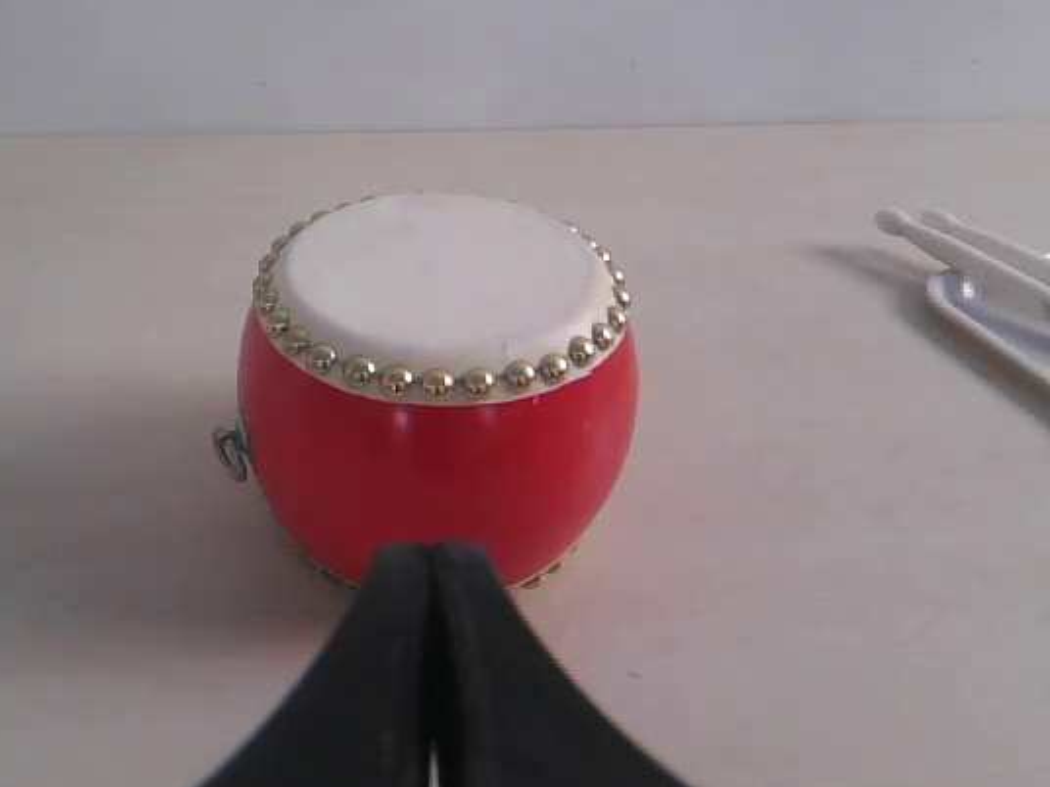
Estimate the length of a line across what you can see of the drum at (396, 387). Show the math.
Physical size ≈ 13.3 cm
Edges: (238, 386), (638, 391)
Apparent size = √((638 - 238)² + (391 - 386)²) = 400 px
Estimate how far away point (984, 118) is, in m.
0.712
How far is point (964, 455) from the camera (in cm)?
40.8
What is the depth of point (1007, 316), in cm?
49.5
